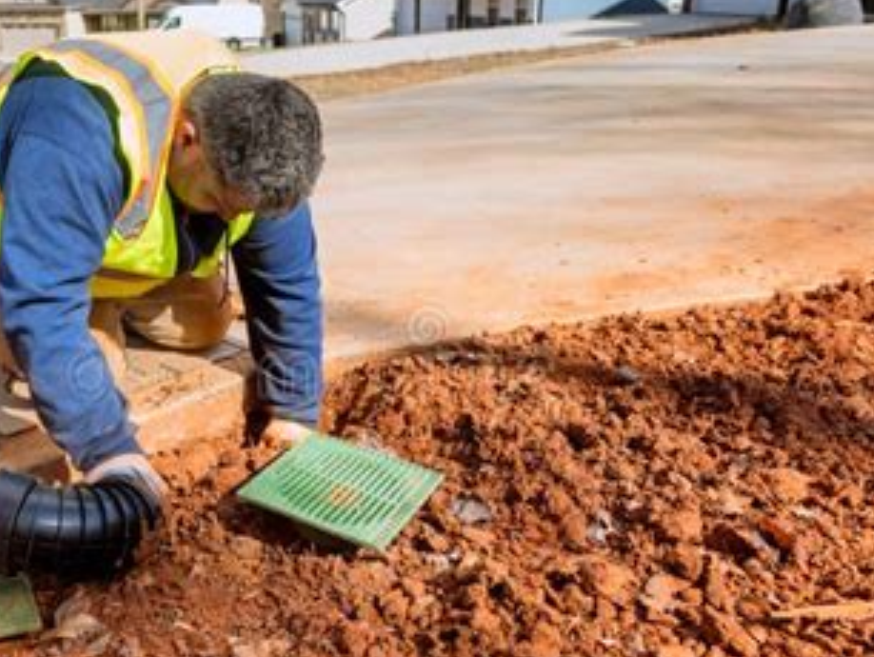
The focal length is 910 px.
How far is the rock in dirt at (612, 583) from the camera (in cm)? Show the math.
Edges: (583, 580), (635, 580)
Physical span: about 9.3 cm
Apparent span = 635 - 583 = 52 px
Distance from the camera = focal length * physical span / apparent span = 910 * 9.3 / 52 = 162.8 cm
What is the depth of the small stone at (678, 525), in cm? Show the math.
Edges: (658, 524), (703, 524)
Physical span: about 8.5 cm
Apparent span = 703 - 658 = 45 px
Distance from the camera = focal length * physical span / apparent span = 910 * 8.5 / 45 = 171.9 cm
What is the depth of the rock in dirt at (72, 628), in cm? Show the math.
Edges: (47, 635), (101, 623)
Physical span: about 10.1 cm
Apparent span = sqrt((101 - 47)^2 + (635 - 623)^2) = 55 px
Distance from the camera = focal length * physical span / apparent span = 910 * 10.1 / 55 = 167.1 cm
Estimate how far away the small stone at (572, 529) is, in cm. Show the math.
Edges: (573, 507), (573, 548)
Physical span: about 8.0 cm
Apparent span = 548 - 507 = 41 px
Distance from the camera = focal length * physical span / apparent span = 910 * 8.0 / 41 = 177.6 cm
